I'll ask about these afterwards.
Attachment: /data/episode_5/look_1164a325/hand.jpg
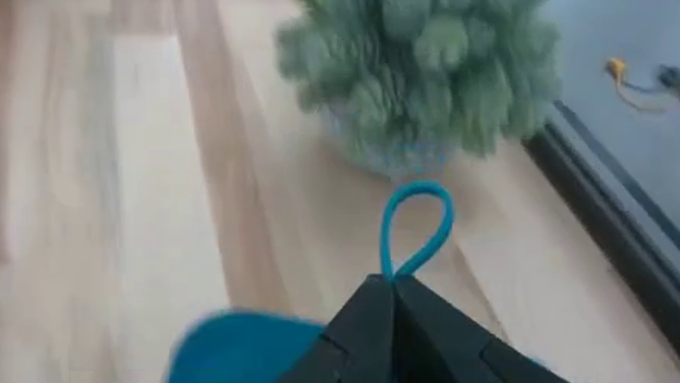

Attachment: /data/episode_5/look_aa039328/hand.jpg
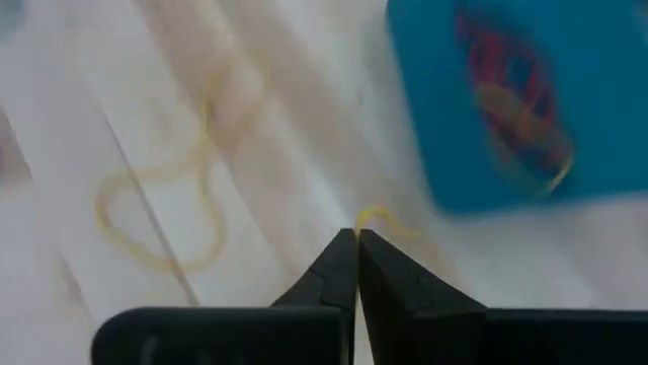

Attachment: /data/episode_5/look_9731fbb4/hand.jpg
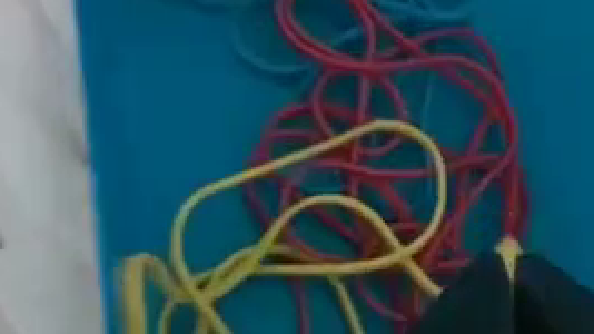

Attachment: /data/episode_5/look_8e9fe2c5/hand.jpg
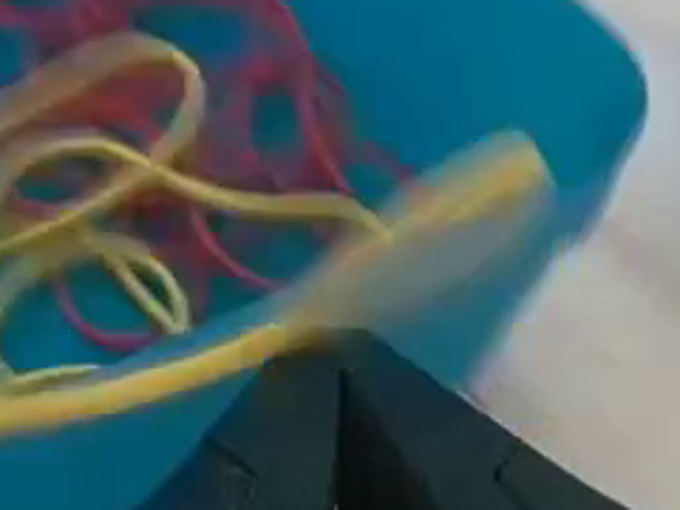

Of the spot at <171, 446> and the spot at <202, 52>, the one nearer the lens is the spot at <171, 446>.
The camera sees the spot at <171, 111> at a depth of 19.9 centimeters.
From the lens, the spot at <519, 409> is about 17.8 centimeters away.
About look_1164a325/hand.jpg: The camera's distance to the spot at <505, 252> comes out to 29.0 centimeters.
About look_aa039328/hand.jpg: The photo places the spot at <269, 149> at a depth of 19.3 centimeters.
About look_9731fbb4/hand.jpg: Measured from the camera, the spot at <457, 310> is 8.2 centimeters away.
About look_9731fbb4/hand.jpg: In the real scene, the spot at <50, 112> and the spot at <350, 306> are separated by 9.2 centimeters, point to point.
